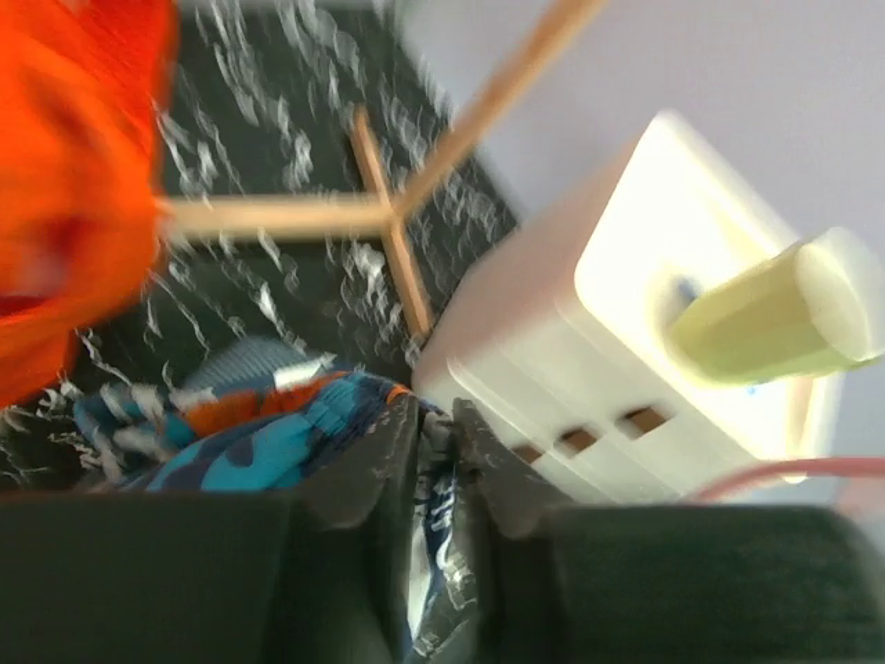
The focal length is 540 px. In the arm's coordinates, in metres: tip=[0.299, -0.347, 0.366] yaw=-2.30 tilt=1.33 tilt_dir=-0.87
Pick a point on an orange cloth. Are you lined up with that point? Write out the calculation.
Orange cloth: pixel (75, 116)
Going straight down, the gripper lands at: (217, 516)
Gap right in the picture ≈ -0.107 m
Gap up in the picture ≈ 0.078 m
Picture right, in the arm's axes = (cos(yaw), sin(yaw)) = (cos(-2.30), sin(-2.30)) = (-0.666, -0.746)
Picture up, in the arm's axes = (-sin(yaw), cos(yaw)) = (0.746, -0.666)
Move = gap right × picture right + gap up × picture up = -0.107 × (-0.666, -0.746) + 0.078 × (0.746, -0.666) = (0.129, 0.028) m
Goal = tip + move = (0.299, -0.347) + (0.129, 0.028) = (0.428, -0.319) m
Length of the move = √(0.129² + 0.028²) = 0.132 m
Lined up (within 0.02 m)? 0.132 ≥ 0.02, so no
